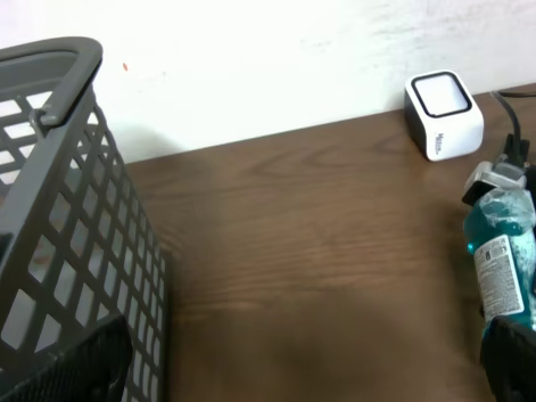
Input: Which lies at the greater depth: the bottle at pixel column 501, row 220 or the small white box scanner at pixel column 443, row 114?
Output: The small white box scanner.
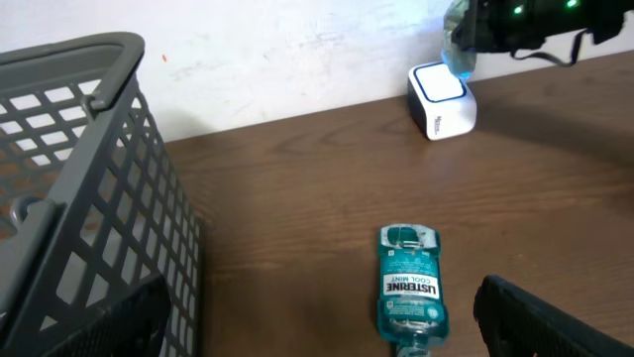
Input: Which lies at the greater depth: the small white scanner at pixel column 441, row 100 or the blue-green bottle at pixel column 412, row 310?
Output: The small white scanner.
